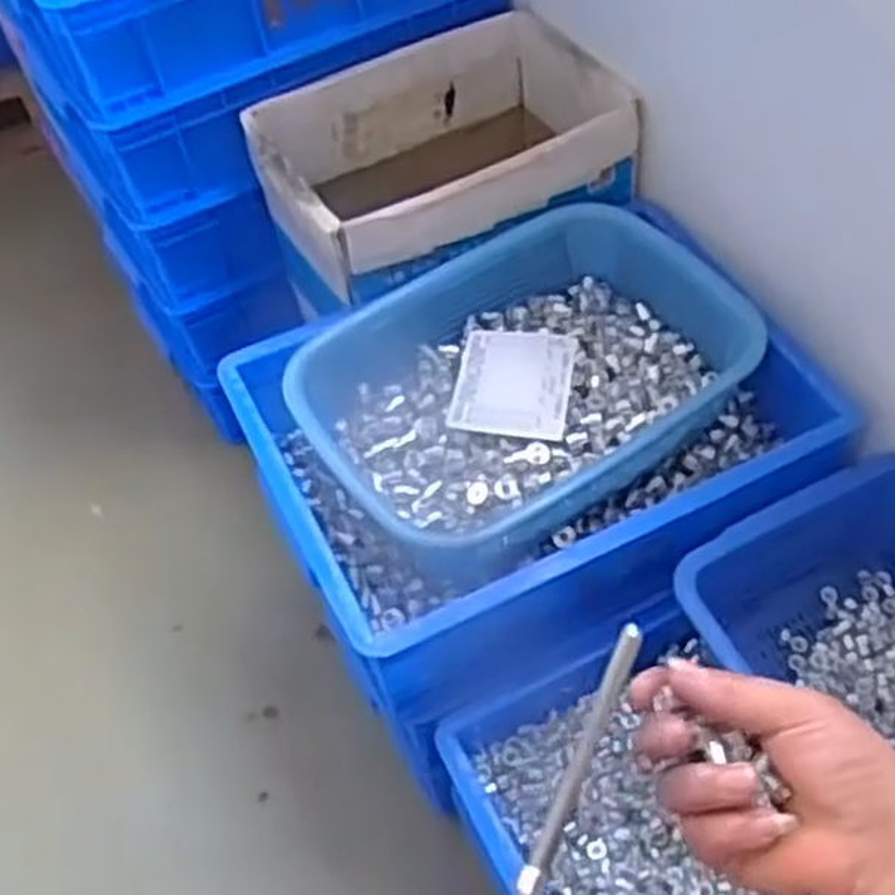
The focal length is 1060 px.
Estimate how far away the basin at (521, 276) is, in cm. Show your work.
Edge pixels: (346, 495), (692, 254)
Real size ≈ 34.3 cm
Apparent size = sqrt((692 - 346)^2 + (495 - 254)^2) = 422 px
Distance = focal length * real size / apparent size = 1060 * 34.3 / 422 = 86.2 cm
